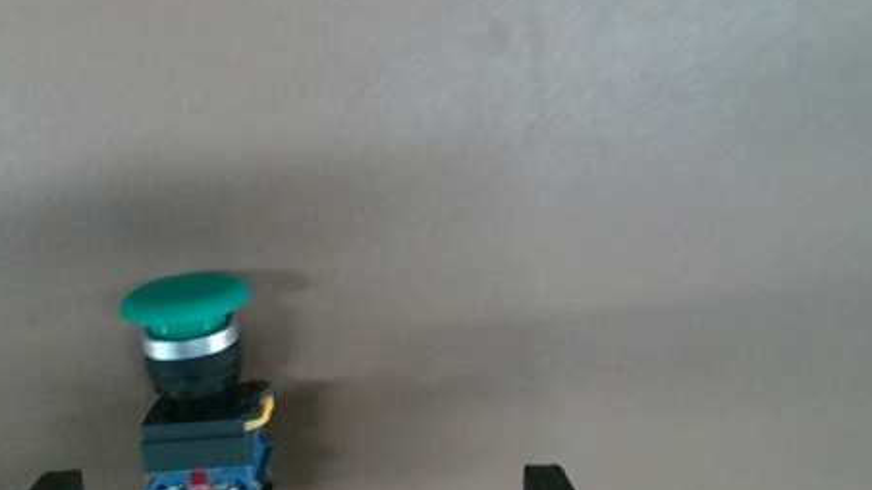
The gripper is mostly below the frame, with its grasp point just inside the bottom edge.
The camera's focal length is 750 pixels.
1. Work out where to send the fingers, relative to themselves, to reach the green-capped button. In cm, please.
The fingertips need to go 3.9 centimetres to the left, 2.5 centimetres up and 5.5 centimetres forward.
